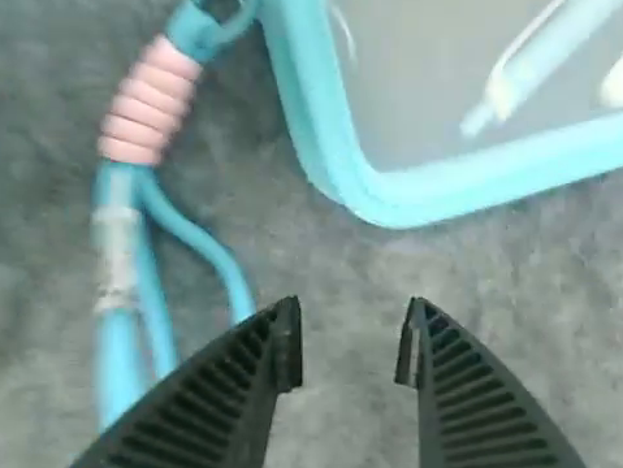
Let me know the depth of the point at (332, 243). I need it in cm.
17.5 cm
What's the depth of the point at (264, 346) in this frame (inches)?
4.7 in
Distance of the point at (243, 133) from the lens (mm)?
169 mm
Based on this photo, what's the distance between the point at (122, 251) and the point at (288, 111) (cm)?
6.0 cm
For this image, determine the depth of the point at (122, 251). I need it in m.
0.165 m
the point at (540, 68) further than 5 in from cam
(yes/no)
Yes
